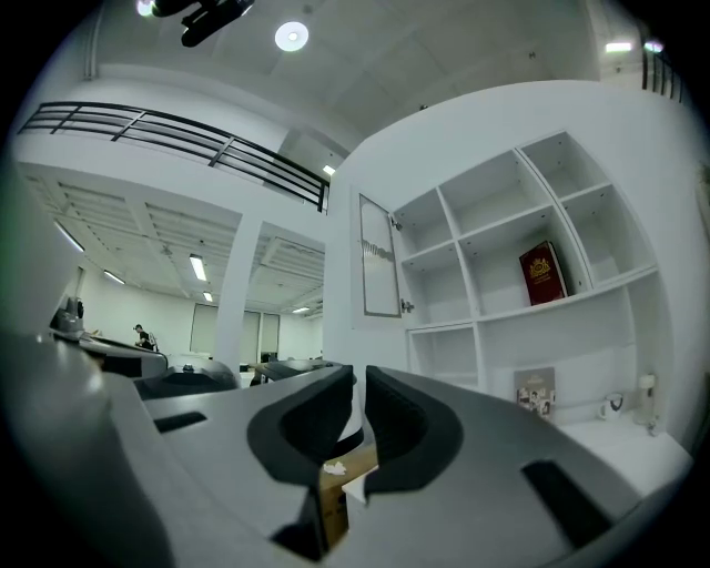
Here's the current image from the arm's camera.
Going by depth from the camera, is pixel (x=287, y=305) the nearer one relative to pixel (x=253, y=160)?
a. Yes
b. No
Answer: b
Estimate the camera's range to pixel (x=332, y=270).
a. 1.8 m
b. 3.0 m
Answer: a
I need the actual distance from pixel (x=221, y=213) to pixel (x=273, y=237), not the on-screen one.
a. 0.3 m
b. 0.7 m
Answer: b
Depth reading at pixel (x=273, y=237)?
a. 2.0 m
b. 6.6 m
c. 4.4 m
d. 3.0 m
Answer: a
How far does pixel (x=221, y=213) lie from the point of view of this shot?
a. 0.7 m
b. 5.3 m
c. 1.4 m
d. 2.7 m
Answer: c
